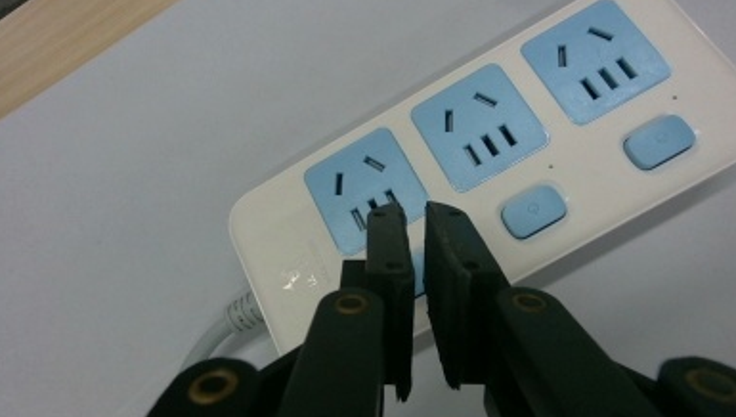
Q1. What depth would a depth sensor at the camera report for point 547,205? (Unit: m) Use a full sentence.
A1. The camera is separated from point 547,205 by 0.122 m.

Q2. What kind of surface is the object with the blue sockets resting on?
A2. A plain pale grey surface

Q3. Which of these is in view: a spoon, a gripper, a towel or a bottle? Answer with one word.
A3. Gripper

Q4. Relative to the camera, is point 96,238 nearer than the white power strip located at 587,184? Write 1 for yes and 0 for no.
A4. 0

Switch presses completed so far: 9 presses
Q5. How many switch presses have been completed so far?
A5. So far, 9 presses have been completed.

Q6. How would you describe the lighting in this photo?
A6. Fairly dim but clear

